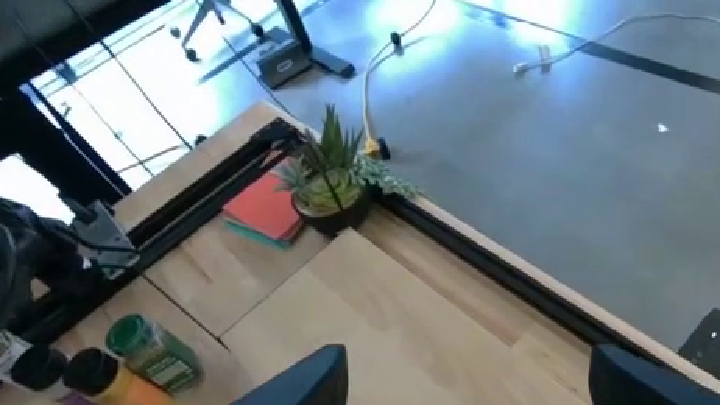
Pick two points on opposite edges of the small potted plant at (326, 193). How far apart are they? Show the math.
Physical span ≈ 11.3 cm
Endpoints: (302, 217), (365, 156)
Apparent span = √((365 − 302)² + (217 − 156)²) = 88 px
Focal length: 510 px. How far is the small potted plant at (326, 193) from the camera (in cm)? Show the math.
Distance = focal length × physical span / apparent span = 510 × 11.3 / 88 = 65.5 cm
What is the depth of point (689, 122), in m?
1.702
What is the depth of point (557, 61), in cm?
206.4
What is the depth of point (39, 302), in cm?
69.8
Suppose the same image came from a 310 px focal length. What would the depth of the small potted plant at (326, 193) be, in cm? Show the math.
Distance = focal length × physical span / apparent span = 310 × 11.3 / 88 = 39.8 cm
